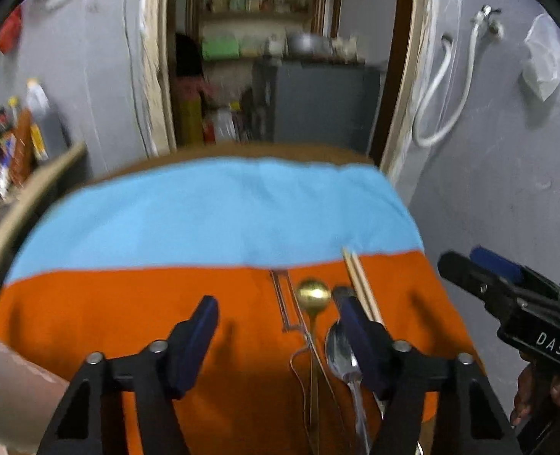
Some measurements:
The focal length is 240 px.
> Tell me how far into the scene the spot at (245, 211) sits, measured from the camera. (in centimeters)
22.9 centimeters
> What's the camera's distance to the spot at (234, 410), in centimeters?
10.8 centimeters
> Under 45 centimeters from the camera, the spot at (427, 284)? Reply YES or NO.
YES
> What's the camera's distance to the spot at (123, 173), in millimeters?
281 millimeters
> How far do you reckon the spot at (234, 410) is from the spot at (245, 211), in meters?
0.175 meters
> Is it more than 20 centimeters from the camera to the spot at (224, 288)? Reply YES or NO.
NO
